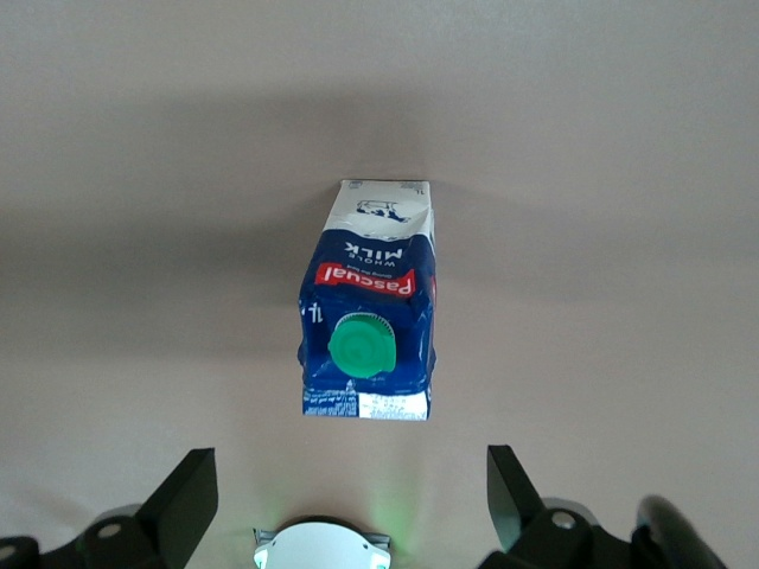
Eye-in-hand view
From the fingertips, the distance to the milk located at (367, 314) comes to 8.3 centimeters.
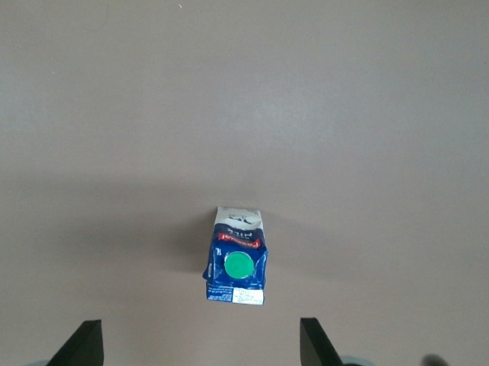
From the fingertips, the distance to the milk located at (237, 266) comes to 23.7 centimeters.
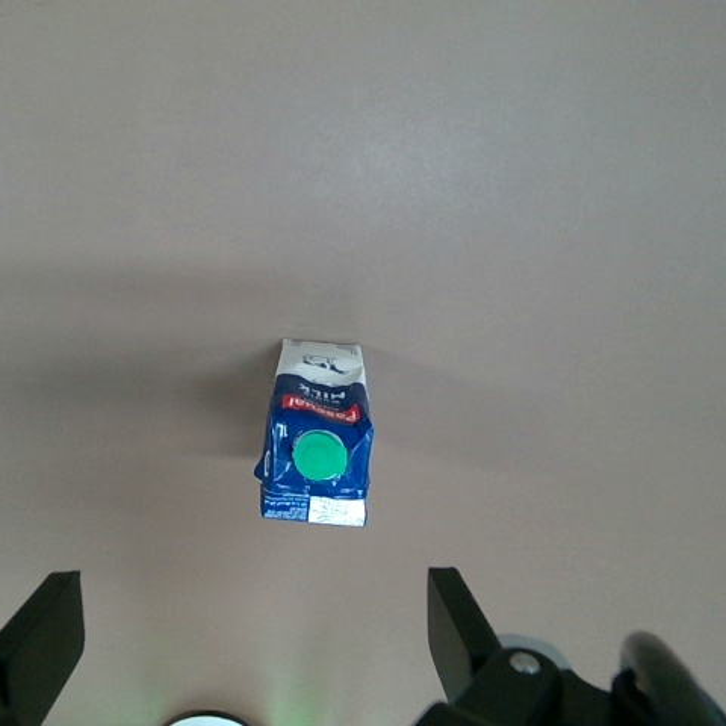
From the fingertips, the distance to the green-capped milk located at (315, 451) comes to 21.5 centimeters.
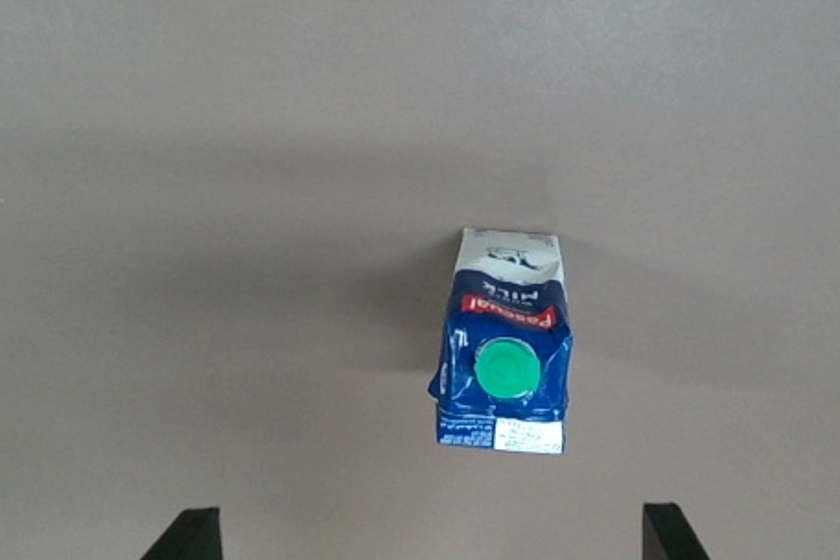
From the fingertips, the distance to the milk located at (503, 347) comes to 21.7 centimeters.
